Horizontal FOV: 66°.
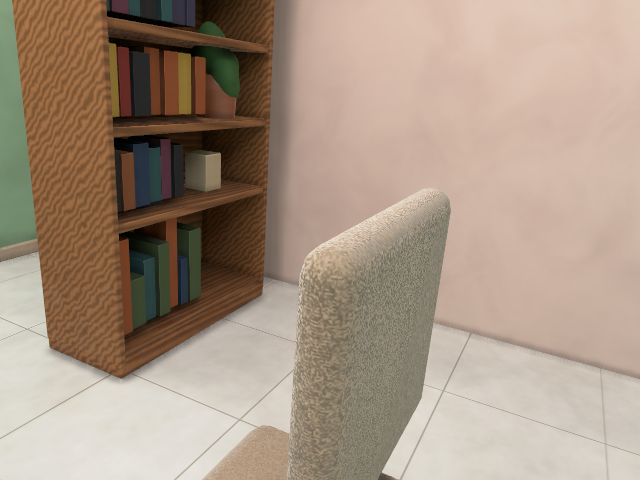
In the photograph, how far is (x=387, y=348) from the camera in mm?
732

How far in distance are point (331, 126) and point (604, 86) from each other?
50.03 inches

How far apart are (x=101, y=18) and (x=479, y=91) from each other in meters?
1.594

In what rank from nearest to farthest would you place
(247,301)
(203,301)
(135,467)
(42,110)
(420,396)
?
(420,396) < (135,467) < (42,110) < (203,301) < (247,301)

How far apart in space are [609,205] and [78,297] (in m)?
2.254

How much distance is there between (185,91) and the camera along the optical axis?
2098mm

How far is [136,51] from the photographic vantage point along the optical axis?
1.891 m

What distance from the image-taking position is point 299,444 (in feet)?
2.075

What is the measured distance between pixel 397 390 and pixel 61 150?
1546 mm

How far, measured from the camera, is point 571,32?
2.066 meters

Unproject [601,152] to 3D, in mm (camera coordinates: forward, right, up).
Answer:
(2120, 1204, 374)

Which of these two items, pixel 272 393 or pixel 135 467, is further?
pixel 272 393

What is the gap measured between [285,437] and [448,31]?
78.11 inches

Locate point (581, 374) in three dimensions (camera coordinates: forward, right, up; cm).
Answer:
(226.6, 119.5, -61.5)

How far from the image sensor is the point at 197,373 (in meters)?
2.054

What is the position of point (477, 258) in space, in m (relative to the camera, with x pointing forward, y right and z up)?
(2.472, 0.785, -0.092)

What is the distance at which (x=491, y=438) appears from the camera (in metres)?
1.799

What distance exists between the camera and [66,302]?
2.007 m

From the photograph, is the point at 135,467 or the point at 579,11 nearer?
the point at 135,467

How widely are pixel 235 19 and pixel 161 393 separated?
178.6 centimetres

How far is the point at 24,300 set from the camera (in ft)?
8.417

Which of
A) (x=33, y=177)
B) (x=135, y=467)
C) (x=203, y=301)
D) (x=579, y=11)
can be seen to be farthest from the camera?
(x=203, y=301)
